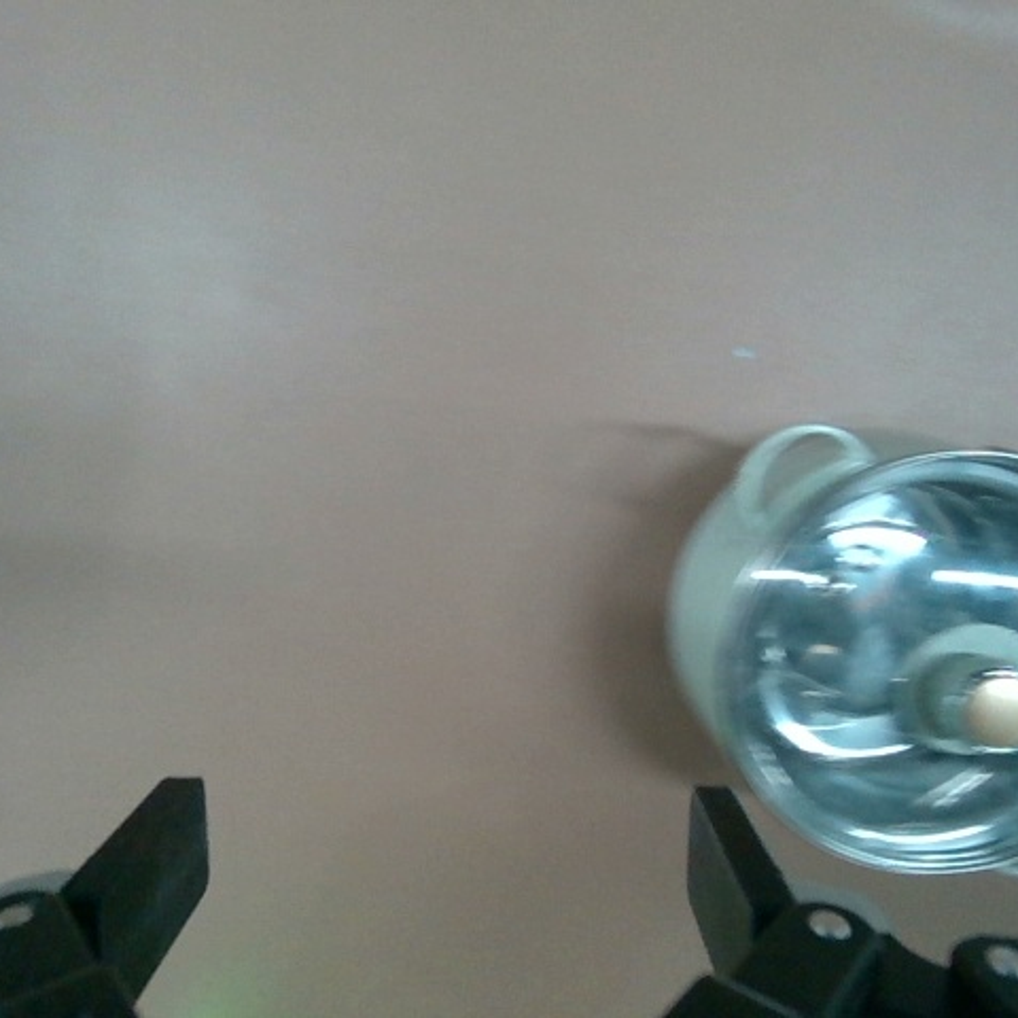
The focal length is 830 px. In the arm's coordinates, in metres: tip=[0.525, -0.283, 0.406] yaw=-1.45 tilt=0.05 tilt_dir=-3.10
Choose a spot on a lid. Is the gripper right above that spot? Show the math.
Lid: pixel (949, 647)
Going straight down, the gripper lands at: (488, 526)
Error right in the picture ≈ 0.236 m
Error up in the picture ≈ -0.045 m
Picture right, in the arm's axes = (cos(yaw), sin(yaw)) = (cos(-1.45), sin(-1.45)) = (0.121, -0.993)
Picture up, in the arm's axes = (-sin(yaw), cos(yaw)) = (0.993, 0.121)
Move = error right × picture right + error up × picture up = 0.236 × (0.121, -0.993) + (-0.045) × (0.993, 0.121) = (-0.016, -0.240) m
New position = tip + move = (0.525, -0.283) + (-0.016, -0.240) = (0.509, -0.523) m
Distance to move = √((-0.016)² + (-0.240)²) = 0.241 m
Lined up (within 0.02 m)? 0.241 ≥ 0.02, so no
